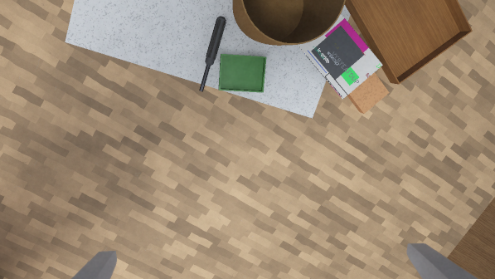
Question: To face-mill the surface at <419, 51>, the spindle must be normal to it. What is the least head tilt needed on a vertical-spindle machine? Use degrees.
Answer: 0

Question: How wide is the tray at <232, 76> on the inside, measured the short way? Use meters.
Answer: 0.05

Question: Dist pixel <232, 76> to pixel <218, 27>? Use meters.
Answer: 0.07

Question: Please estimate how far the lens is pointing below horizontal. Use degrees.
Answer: 72

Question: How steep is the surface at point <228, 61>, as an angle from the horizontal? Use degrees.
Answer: 0

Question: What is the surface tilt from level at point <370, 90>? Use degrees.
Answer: 0

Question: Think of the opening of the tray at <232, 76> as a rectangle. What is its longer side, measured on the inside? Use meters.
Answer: 0.06

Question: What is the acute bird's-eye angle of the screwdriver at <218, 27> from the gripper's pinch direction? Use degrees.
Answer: 72

